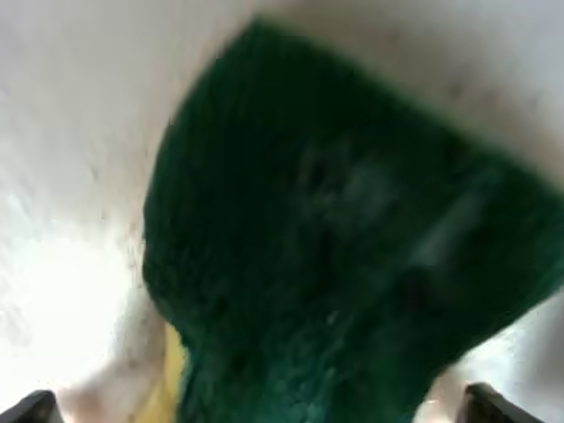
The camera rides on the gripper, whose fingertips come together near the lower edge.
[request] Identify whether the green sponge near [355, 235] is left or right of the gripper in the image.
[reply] right
